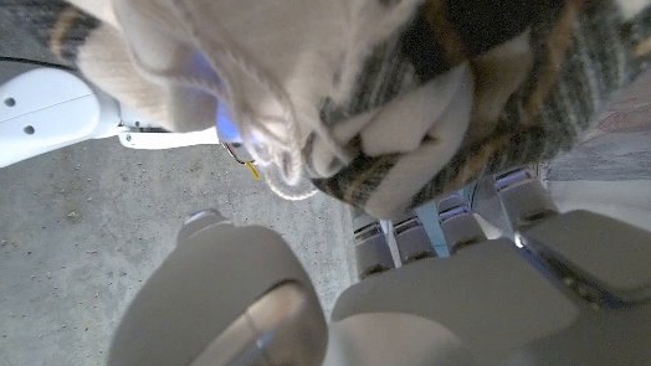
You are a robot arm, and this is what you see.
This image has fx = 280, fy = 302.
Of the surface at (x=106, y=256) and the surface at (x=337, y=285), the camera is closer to the surface at (x=106, y=256).
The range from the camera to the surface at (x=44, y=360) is 63 cm.
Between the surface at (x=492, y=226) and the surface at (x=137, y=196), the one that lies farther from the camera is the surface at (x=137, y=196).
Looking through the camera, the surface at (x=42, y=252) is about 63 cm away.
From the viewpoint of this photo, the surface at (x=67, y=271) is 65 cm away.
